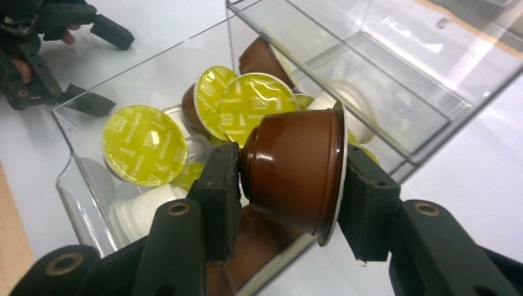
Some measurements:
Prompt: If the arm picks up the yellow-green lid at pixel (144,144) and sets it down on the brown coffee capsule at pixel (292,156), is its sideways motion in the image rightward?
Response: Yes.

Prompt: If the photo were rotated 90 degrees clockwise, would the yellow-green lid appear below or above the brown coffee capsule at pixel (292,156)?
Response: Above.

Prompt: If an ultrasonic sensor beside the lens pinged both, which echo would return first: the yellow-green lid or the brown coffee capsule at pixel (292,156)?
Response: The brown coffee capsule.

